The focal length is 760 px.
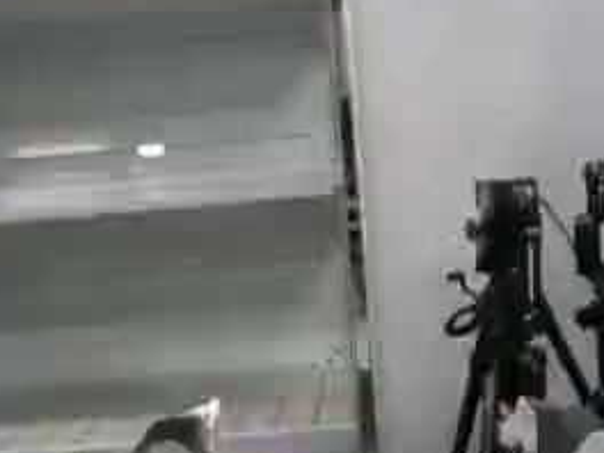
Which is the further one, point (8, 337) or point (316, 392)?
point (8, 337)

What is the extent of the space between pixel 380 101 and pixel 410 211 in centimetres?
23.8

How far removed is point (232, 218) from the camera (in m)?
1.437

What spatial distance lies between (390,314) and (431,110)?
0.438 metres

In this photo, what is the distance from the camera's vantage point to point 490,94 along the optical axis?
1602 millimetres

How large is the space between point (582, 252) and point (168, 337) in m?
0.767

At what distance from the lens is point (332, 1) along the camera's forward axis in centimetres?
94.9

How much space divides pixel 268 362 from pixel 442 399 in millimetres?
392

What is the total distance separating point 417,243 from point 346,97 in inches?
27.36

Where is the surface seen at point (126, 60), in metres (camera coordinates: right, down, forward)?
(-0.329, -0.312, 1.480)

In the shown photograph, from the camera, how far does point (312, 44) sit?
1.462 m

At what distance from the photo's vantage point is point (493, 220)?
1.156 meters

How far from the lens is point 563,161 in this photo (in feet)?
5.241

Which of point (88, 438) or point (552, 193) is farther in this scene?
point (552, 193)

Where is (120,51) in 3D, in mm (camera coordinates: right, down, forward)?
(-342, -329, 1480)

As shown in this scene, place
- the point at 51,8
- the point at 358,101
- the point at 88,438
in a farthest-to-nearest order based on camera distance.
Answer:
the point at 358,101 > the point at 51,8 > the point at 88,438

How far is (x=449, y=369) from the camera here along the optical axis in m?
1.562

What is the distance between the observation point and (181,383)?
138.8 cm

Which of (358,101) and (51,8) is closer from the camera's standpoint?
(51,8)

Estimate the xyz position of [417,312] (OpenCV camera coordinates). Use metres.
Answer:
(0.244, 0.180, 1.575)

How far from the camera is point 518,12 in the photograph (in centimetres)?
160.2

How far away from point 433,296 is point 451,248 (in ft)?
0.356

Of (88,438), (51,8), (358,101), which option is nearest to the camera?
(88,438)
